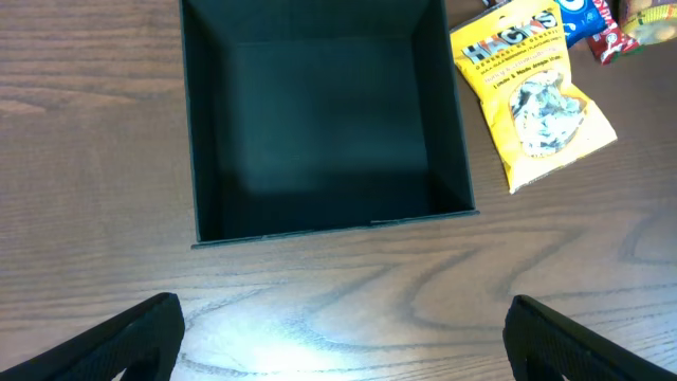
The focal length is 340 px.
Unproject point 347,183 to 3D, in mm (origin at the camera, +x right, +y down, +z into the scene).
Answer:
(6, -7, 314)

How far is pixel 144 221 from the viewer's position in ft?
0.962

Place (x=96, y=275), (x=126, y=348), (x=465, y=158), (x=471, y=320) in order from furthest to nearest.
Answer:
(x=471, y=320), (x=96, y=275), (x=465, y=158), (x=126, y=348)

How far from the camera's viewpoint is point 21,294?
27.8cm

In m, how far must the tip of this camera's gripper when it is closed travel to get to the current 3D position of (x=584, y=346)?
0.057

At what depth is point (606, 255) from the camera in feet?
1.104

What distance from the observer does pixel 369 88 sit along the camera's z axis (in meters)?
0.325

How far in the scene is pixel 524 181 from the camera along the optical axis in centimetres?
32.0

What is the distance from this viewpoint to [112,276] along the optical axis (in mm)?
287

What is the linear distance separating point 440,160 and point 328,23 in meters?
0.154

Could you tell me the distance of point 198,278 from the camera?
0.294 metres

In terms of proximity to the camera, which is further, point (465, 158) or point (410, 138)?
point (410, 138)

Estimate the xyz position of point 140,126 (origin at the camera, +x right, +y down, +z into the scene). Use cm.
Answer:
(-17.7, -5.7, 30.0)

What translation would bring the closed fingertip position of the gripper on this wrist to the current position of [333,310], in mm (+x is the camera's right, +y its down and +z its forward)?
(-5, 72, 209)

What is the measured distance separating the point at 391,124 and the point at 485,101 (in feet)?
0.288

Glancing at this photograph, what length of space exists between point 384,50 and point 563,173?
0.214 meters

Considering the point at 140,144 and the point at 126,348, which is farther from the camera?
the point at 140,144

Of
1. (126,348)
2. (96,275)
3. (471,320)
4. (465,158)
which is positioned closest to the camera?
(126,348)

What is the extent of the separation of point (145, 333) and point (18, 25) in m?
0.366

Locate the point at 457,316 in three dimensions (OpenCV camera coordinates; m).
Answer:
(0.108, 0.116, 0.315)

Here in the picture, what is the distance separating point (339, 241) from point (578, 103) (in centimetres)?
25.4

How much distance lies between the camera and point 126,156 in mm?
297

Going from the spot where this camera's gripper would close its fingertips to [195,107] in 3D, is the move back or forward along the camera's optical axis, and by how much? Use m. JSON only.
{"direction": "forward", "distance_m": 0.155}

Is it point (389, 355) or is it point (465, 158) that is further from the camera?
point (389, 355)

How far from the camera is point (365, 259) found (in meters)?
0.311

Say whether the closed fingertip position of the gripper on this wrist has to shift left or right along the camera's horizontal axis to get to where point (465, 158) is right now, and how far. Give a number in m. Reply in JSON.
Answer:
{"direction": "right", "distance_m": 0.091}

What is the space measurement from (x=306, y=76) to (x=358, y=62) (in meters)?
0.051
